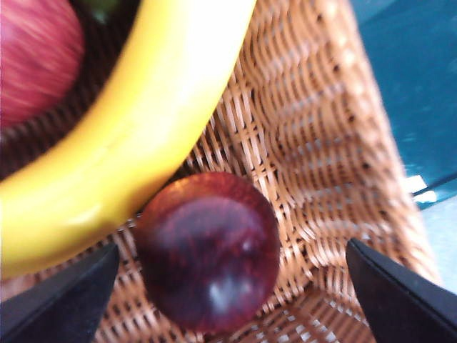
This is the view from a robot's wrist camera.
Operator: How far is the banana from my fingertips in metres?
Robot: 0.056 m
Operator: What is the distance that the fingertips are from the plum in metres?
Robot: 0.016 m
